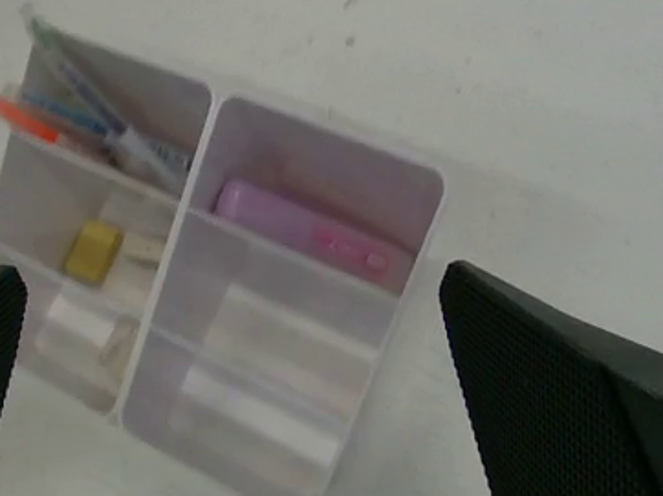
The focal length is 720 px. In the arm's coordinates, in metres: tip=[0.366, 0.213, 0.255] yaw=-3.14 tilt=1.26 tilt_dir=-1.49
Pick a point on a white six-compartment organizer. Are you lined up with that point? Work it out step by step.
White six-compartment organizer: at (262, 339)
Where the gripper would land, going straight down: (343, 377)
Error right in the picture ≈ -0.042 m
Error up in the picture ≈ 0.020 m
Picture right, in the arm's axes = (cos(yaw), sin(yaw)) = (cos(-3.14), sin(-3.14)) = (-1.000, -0.002)
Picture up, in the arm's axes = (-sin(yaw), cos(yaw)) = (0.002, -1.000)
Move = error right * picture right + error up * picture up = -0.042 * (-1.000, -0.002) + 0.020 * (0.002, -1.000) = (0.042, -0.020) m
New position = tip + move = (0.366, 0.213) + (0.042, -0.020) = (0.408, 0.193) m
Distance to move = sqrt(0.042^2 + (-0.020)^2) = 0.047 m
Lined up (within 0.02 m)? 0.047 >= 0.02, so no
